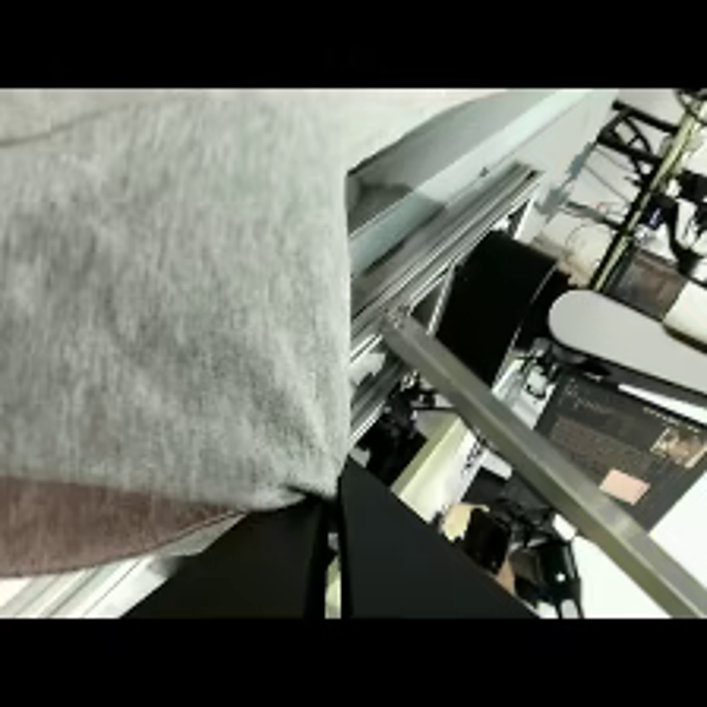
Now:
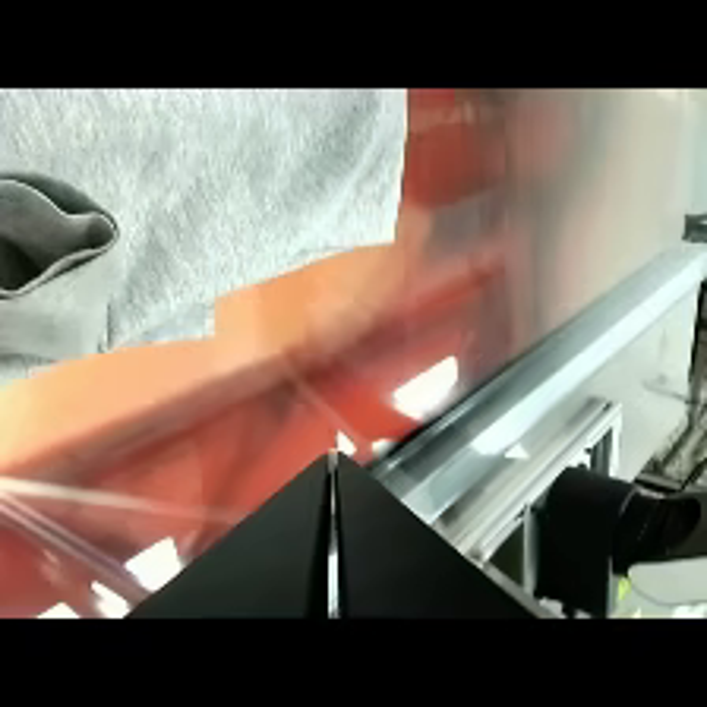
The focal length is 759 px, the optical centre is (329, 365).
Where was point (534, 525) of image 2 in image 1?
[451, 288]
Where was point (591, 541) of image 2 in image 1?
[505, 310]
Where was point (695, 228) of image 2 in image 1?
out of view
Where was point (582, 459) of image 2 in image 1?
[502, 225]
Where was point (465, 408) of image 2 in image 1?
[426, 141]
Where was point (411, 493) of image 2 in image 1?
[366, 227]
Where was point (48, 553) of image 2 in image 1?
out of view
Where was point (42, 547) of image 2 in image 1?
out of view
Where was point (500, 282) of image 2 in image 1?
out of view
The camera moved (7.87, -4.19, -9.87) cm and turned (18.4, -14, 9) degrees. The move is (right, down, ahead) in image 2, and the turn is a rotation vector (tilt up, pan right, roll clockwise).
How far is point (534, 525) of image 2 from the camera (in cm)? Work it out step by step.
In image 1: (451, 288)
Lens distortion: small
Corrected for the turn = (451, 288) rotated by (-18.4, 14, -9) degrees = (663, 503)
Shift in x = 663 - 534 = 129 px
Pixels from centre = 663 - 329 = 334 px
Depth = (focal length * move right - pixels from centre * move ahead) / shift = (759 * 7.87 - 334 * (-9.87)) / 129 = (5973.33 - (-3296.58)) / 129 = 9269.91 / 129 = 71.9 cm
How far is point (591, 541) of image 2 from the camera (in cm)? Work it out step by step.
In image 1: (505, 310)
Lens distortion: small
Corrected for the turn = (505, 310) rotated by (-18.4, 14, -9) degrees = (733, 518)
Shift in x = 733 - 591 = 142 px
Pixels from centre = 733 - 329 = 404 px
Depth = (focal length * move right - pixels from centre * move ahead) / shift = (759 * 7.87 - 404 * (-9.87)) / 142 = (5973.33 - (-3987.48)) / 142 = 9960.81 / 142 = 70.1 cm
